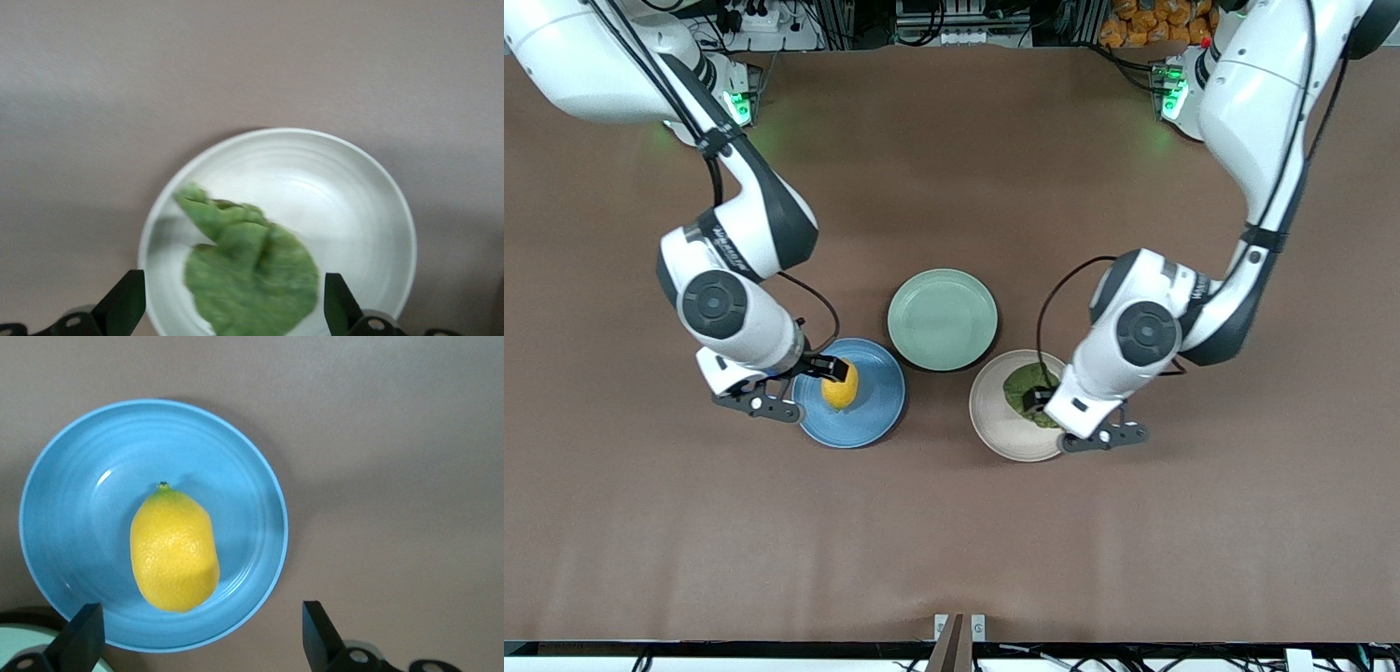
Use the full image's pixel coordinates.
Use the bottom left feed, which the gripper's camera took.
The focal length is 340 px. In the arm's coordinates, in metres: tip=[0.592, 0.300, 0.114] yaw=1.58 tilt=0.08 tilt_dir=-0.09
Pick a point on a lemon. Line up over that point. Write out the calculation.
Lemon: pixel (174, 551)
Where the gripper would land: (209, 556)
Error right in the image ≈ -0.022 m
Error up in the image ≈ 0.007 m
Image right, in the arm's axes = (cos(yaw), sin(yaw)) = (cos(1.58), sin(1.58)) = (-0.009, 1.000)
Image up, in the arm's axes = (-sin(yaw), cos(yaw)) = (-1.000, -0.009)
Move = error right * image right + error up * image up = -0.022 * (-0.009, 1.000) + 0.007 * (-1.000, -0.009) = (-0.007, -0.022) m
Target = tip + move = (0.592, 0.300) + (-0.007, -0.022) = (0.585, 0.278) m
Length of the move = sqrt((-0.007)^2 + (-0.022)^2) = 0.023 m
Lined up before the move (within 0.02 m)? 0.023 >= 0.02, so no
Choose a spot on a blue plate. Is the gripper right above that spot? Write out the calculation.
Blue plate: pixel (76, 509)
Where the gripper would land: (209, 556)
Error right in the image ≈ -0.101 m
Error up in the image ≈ 0.023 m
Image right, in the arm's axes = (cos(yaw), sin(yaw)) = (cos(1.58), sin(1.58)) = (-0.009, 1.000)
Image up, in the arm's axes = (-sin(yaw), cos(yaw)) = (-1.000, -0.009)
Move = error right * image right + error up * image up = -0.101 * (-0.009, 1.000) + 0.023 * (-1.000, -0.009) = (-0.022, -0.101) m
Target = tip + move = (0.592, 0.300) + (-0.022, -0.101) = (0.570, 0.199) m
Length of the move = sqrt((-0.022)^2 + (-0.101)^2) = 0.103 m
Lined up (within 0.02 m)? 0.103 >= 0.02, so no
